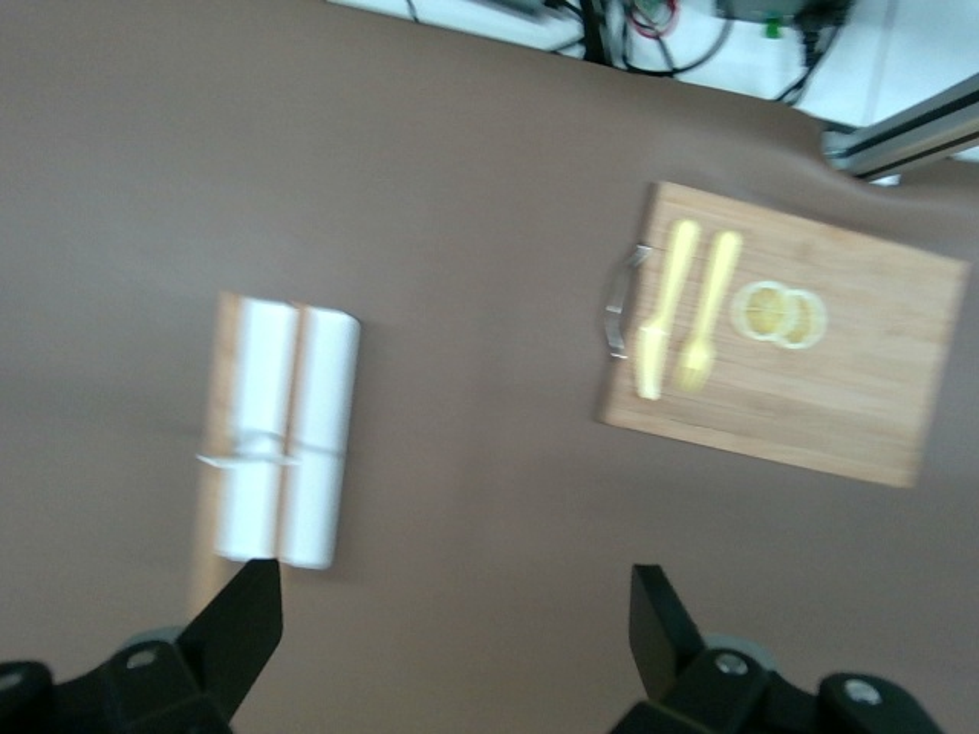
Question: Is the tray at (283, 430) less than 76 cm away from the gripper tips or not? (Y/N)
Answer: Y.

